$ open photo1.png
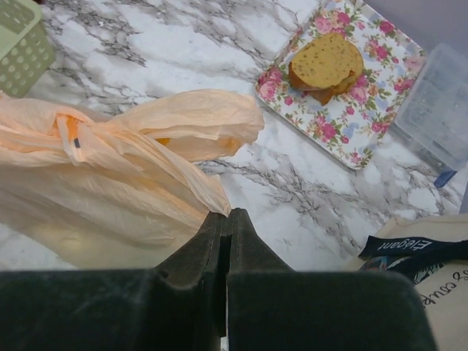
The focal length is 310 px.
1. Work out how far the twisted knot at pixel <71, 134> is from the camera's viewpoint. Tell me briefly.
6.4 inches or so.
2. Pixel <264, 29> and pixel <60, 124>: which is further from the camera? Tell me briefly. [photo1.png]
Pixel <264, 29>, it's more distant.
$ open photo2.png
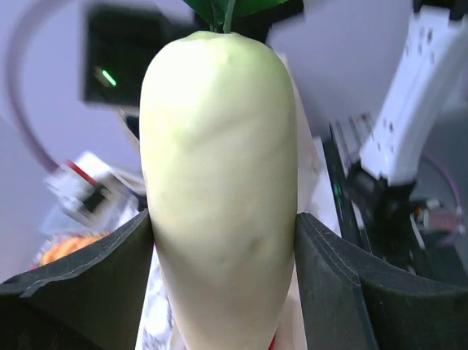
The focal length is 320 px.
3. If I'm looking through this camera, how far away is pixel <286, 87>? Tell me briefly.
Close to 4.7 inches.
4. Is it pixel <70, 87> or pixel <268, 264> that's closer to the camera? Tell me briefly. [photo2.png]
Closer: pixel <268, 264>
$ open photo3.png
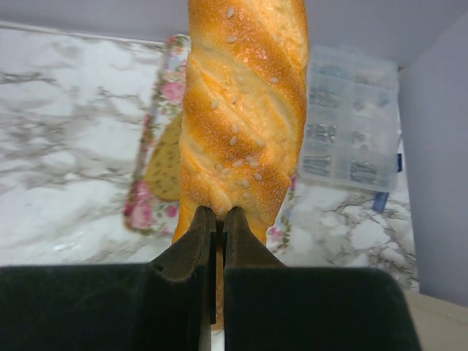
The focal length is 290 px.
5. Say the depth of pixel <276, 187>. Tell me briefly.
Depth: 5.5 inches.
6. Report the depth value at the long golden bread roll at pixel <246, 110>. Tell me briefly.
It's 5.1 inches away.
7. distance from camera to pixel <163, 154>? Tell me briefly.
I'd say 13.4 inches.
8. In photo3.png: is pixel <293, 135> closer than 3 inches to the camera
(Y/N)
N
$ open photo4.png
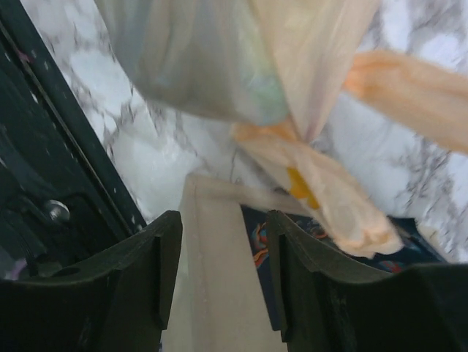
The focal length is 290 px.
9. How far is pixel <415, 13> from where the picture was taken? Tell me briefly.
Somewhere near 9.8 inches.
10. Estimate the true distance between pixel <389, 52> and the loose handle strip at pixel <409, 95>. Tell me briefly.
It's about 1.3 inches.
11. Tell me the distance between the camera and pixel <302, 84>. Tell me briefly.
Maybe 6.6 inches.
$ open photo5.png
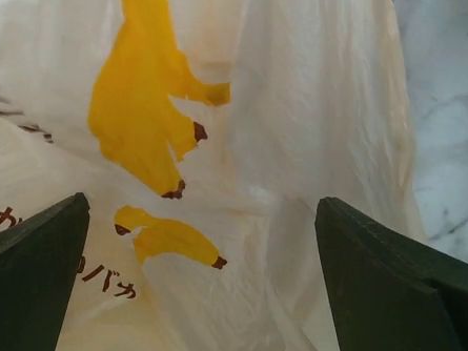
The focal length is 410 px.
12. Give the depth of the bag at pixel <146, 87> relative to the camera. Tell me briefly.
It's about 6.6 inches away.
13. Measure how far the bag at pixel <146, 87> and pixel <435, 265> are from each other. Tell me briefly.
Close to 4.9 inches.
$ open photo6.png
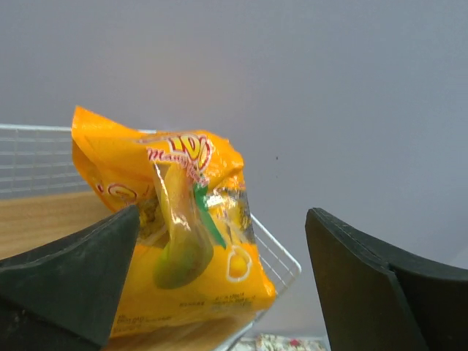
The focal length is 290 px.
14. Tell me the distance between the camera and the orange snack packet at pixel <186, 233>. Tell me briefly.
6.2 inches from the camera.
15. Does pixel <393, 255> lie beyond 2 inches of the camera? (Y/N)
Y
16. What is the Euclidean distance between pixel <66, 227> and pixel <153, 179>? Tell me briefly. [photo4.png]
roughly 4.5 inches
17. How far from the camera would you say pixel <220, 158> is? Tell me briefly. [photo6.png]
It's 9.0 inches away.
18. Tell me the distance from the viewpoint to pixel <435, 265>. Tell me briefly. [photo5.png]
The depth is 3.3 inches.
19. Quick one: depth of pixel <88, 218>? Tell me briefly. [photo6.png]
10.3 inches from the camera.
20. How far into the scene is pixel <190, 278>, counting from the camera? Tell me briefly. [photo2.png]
I'd estimate 5.3 inches.
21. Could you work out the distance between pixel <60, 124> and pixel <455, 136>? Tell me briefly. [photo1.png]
My estimate is 22.6 inches.
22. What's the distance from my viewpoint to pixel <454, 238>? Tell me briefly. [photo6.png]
Looks like 25.6 inches.
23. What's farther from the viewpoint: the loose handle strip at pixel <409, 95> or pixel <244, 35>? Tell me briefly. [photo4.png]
My answer is the loose handle strip at pixel <409, 95>.
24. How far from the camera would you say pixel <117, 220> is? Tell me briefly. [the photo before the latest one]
7.1 inches from the camera.
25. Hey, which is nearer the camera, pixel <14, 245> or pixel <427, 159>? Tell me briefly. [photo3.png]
Pixel <14, 245> is the nearer one.
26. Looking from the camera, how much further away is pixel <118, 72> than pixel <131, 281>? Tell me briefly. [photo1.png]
16.3 inches.
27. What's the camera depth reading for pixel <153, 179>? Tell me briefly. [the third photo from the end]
11.7 inches or so.
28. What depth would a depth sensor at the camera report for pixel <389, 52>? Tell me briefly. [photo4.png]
Pixel <389, 52> sits about 6.9 inches away.
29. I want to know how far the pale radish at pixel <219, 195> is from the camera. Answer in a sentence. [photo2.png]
The camera is 4.5 inches from the pale radish at pixel <219, 195>.
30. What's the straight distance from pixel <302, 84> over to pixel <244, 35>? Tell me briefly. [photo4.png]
About 1.9 inches apart.
